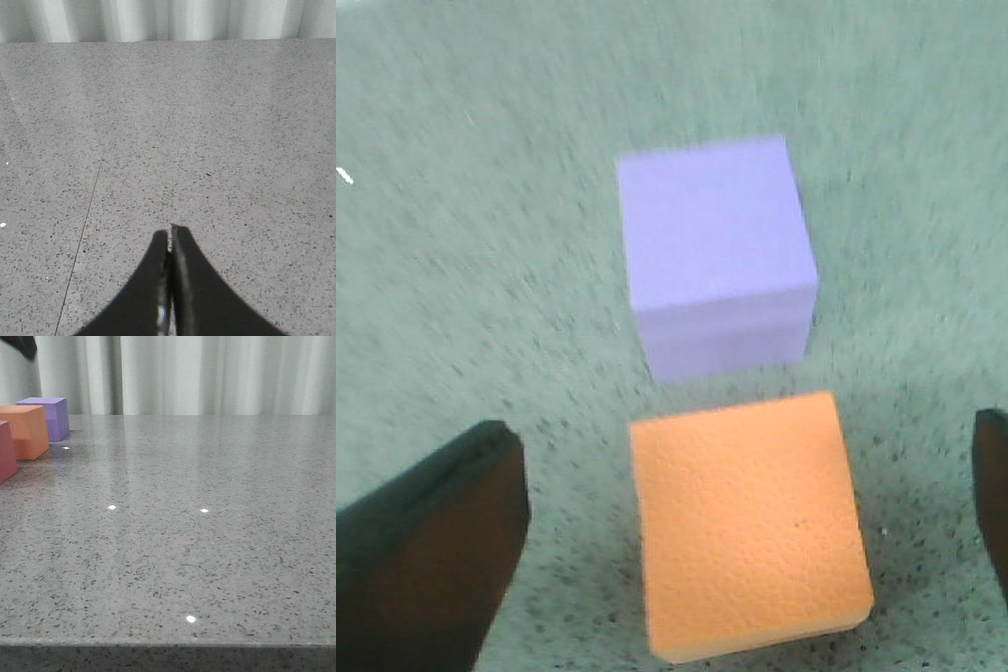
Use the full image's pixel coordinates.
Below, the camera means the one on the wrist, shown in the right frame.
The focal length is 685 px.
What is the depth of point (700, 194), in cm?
23.4
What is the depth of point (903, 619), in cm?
22.7
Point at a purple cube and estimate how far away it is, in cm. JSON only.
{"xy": [716, 258], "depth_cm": 22.2}
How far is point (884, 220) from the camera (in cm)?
30.2
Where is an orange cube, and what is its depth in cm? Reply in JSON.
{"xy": [748, 540], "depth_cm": 18.0}
